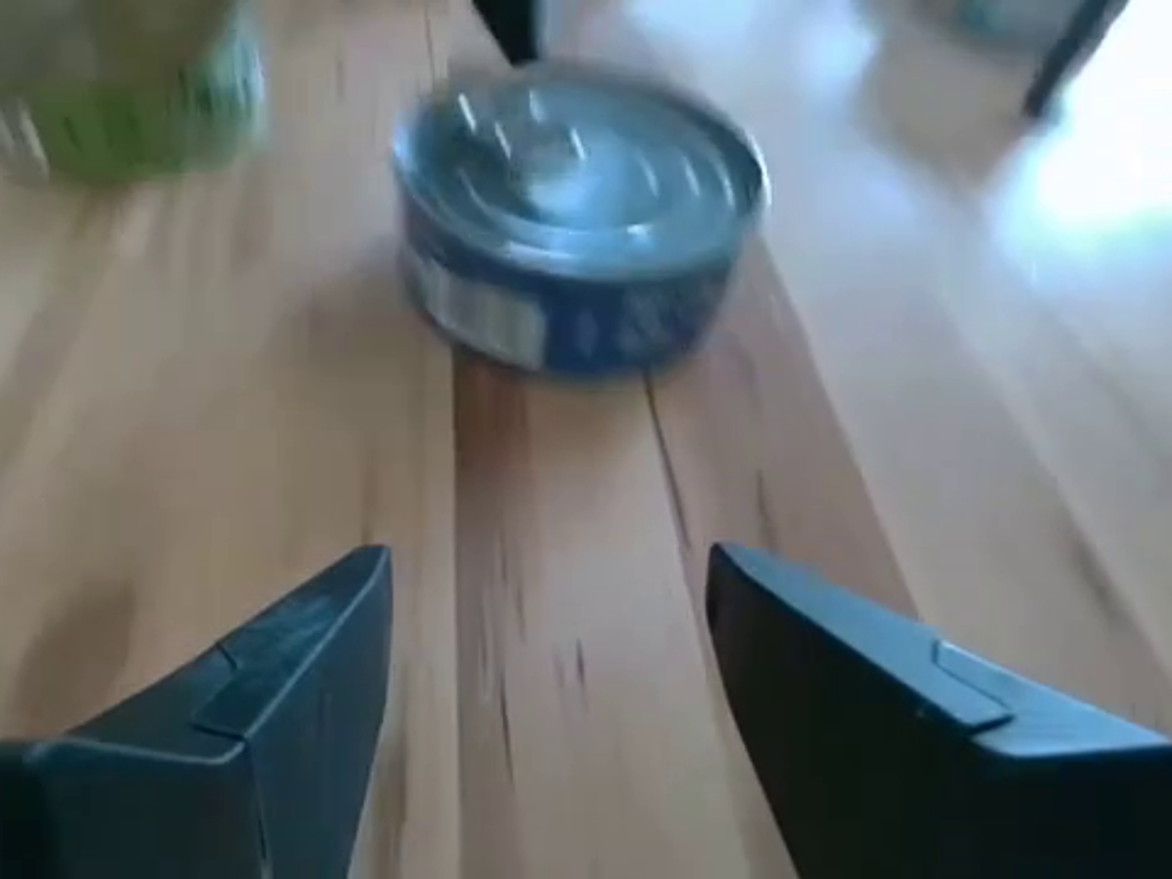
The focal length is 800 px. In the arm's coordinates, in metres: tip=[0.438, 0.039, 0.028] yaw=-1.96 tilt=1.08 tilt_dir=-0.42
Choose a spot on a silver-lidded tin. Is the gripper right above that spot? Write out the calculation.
Silver-lidded tin: at (582, 184)
Spot straight below the gripper: (537, 687)
Error right in the image ≈ 0.010 m
Error up in the image ≈ 0.101 m
Image right, in the arm's axes = (cos(yaw), sin(yaw)) = (cos(-1.96), sin(-1.96)) = (-0.379, -0.925)
Image up, in the arm's axes = (-sin(yaw), cos(yaw)) = (0.925, -0.379)
Move = error right × image right + error up × image up = 0.010 × (-0.379, -0.925) + 0.101 × (0.925, -0.379) = (0.090, -0.048) m
New position = tip + move = (0.438, 0.039) + (0.090, -0.048) = (0.528, -0.009) m
Length of the move = √(0.090² + (-0.048)²) = 0.102 m
Lined up (within 0.02 m)? 0.102 ≥ 0.02, so no
